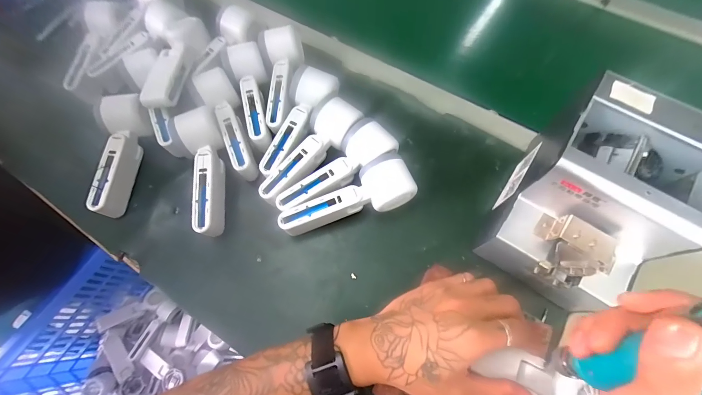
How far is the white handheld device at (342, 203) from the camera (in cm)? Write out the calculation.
Edges: (288, 234), (410, 175)
Physical size ~ 16.6 cm
Apparent size = sqrt((410 - 288)**2 + (234 - 175)**2) = 136 px
Focal length ~ 310 px
Distance = focal length * physical size / apparent size = 310 * 16.6 / 136 = 37.8 cm
